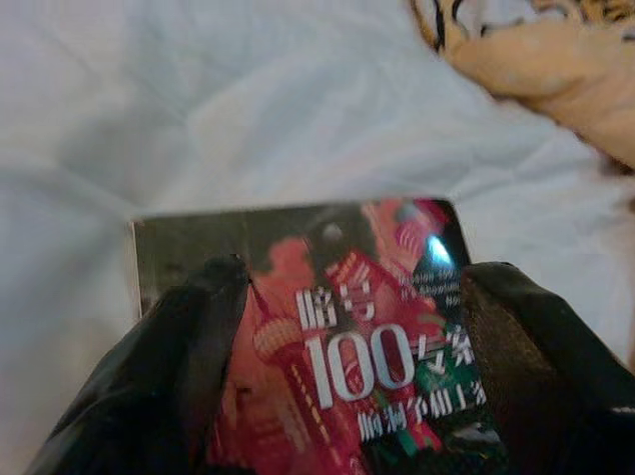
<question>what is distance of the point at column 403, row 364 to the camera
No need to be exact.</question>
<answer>The image puts the point at column 403, row 364 at a depth of 15 centimeters.</answer>
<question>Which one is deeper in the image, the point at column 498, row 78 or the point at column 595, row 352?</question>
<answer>Comparing the point at column 595, row 352 with the point at column 498, row 78, the object at greater depth is the point at column 498, row 78.</answer>
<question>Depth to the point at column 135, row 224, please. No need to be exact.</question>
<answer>The point at column 135, row 224 has a depth from the camera of 14 centimeters.</answer>
